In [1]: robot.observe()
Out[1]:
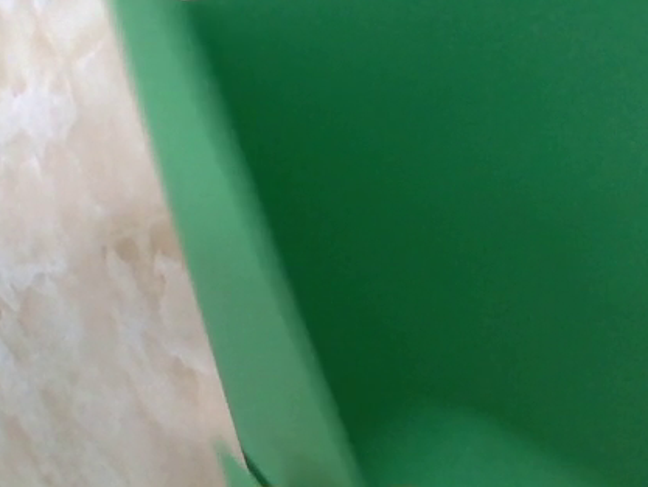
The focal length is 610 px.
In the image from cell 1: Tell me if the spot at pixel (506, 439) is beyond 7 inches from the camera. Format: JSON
{"estimate": false}
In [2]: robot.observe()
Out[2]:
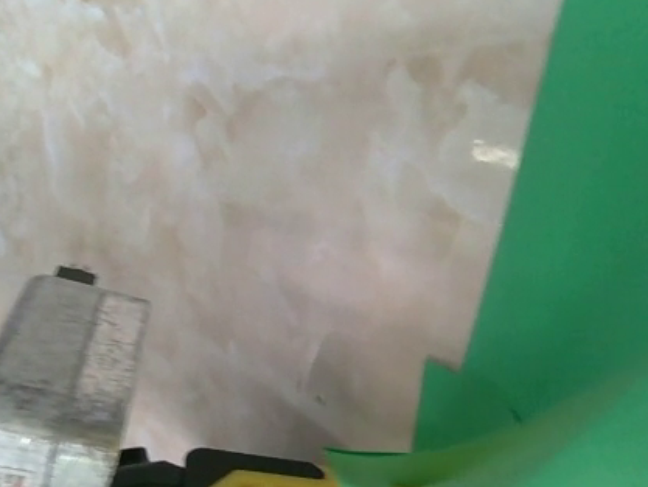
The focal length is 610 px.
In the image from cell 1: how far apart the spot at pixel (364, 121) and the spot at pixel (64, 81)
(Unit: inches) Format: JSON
{"estimate_in": 4}
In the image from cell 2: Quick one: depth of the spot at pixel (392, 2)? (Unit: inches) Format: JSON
{"estimate_in": 6}
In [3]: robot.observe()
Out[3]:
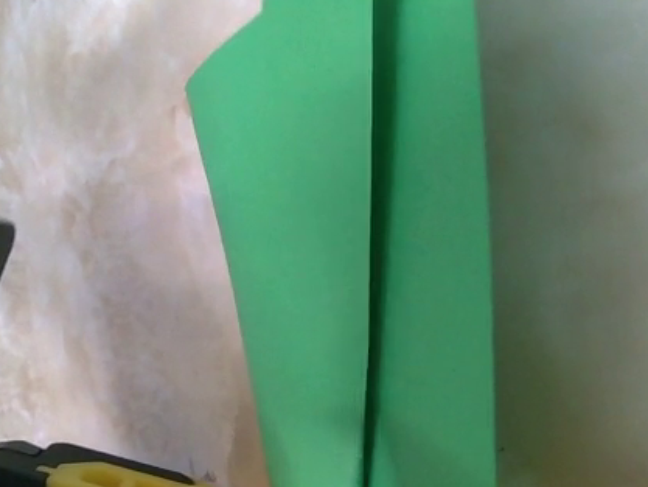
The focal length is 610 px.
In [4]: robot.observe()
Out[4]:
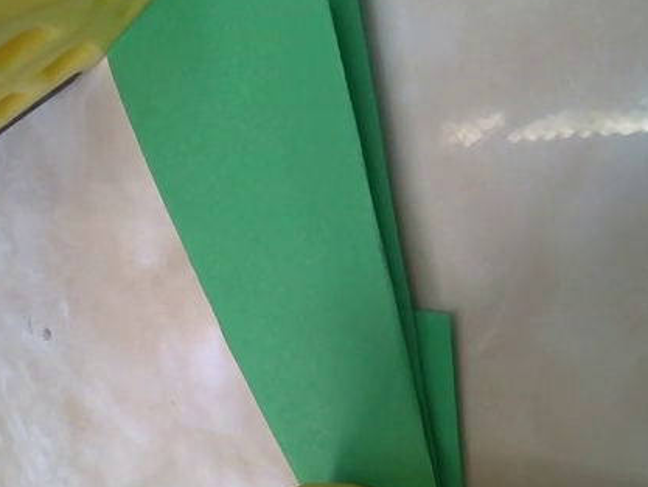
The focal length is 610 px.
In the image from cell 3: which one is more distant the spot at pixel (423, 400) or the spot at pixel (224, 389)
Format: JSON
{"estimate": "spot at pixel (224, 389)"}
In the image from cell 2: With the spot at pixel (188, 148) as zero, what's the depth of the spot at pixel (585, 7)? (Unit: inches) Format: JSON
{"estimate_in": -4}
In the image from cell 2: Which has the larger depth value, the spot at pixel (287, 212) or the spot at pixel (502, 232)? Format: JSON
{"estimate": "spot at pixel (287, 212)"}
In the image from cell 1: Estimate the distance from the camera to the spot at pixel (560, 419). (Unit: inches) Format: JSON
{"estimate_in": 4}
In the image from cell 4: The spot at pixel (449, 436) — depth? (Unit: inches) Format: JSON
{"estimate_in": 3}
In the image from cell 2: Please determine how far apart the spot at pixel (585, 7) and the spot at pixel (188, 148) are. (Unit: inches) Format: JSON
{"estimate_in": 6}
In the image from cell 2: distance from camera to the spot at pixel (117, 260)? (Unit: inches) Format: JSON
{"estimate_in": 10}
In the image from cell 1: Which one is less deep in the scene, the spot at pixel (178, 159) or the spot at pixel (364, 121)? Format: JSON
{"estimate": "spot at pixel (364, 121)"}
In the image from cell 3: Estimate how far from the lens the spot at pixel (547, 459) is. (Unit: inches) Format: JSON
{"estimate_in": 4}
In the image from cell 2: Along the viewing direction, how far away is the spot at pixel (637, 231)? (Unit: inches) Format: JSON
{"estimate_in": 5}
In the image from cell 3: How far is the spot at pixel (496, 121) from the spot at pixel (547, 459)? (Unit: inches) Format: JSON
{"estimate_in": 2}
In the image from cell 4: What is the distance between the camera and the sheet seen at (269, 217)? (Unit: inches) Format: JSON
{"estimate_in": 3}
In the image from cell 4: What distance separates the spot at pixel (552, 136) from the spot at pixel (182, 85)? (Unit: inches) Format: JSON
{"estimate_in": 2}
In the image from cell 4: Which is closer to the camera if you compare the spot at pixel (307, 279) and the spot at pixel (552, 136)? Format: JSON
{"estimate": "spot at pixel (552, 136)"}
